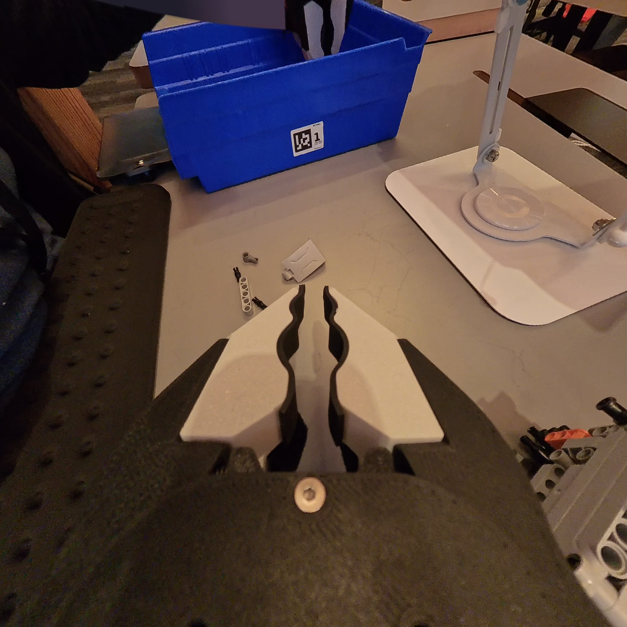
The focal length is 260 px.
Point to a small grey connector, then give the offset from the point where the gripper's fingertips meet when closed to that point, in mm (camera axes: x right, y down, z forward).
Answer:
[250,258], offset (-62, -38, 103)

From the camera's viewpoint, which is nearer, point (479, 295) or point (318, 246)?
point (479, 295)

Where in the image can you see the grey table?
[356,217]

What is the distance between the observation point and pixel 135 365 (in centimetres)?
19.5

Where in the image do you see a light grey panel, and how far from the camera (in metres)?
[303, 261], 0.238 metres

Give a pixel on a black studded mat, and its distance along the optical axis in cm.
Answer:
(98, 305), 21.9 cm

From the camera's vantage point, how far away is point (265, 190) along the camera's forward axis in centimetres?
32.0

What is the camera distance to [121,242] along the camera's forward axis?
257 millimetres

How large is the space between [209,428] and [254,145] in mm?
318

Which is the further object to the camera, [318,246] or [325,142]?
[325,142]

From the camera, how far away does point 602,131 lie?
33.3 cm

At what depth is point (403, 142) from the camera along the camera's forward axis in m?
0.352

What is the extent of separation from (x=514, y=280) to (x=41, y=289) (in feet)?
1.322

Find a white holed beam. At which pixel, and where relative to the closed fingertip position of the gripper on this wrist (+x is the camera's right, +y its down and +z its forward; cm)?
[246, 296], offset (-6.0, -0.1, 7.9)

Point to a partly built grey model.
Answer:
(576, 475)

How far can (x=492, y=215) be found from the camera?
25.5cm

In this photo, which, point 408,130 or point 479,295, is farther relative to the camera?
point 408,130

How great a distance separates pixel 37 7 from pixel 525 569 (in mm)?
569

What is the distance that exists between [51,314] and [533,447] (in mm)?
357

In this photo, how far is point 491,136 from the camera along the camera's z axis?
273 millimetres

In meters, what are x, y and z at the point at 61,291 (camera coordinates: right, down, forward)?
(-0.218, -0.019, 0.228)

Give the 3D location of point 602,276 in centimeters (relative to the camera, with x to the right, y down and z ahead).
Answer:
(24.3, -3.1, 22.1)

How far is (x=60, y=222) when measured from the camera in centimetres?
32.0
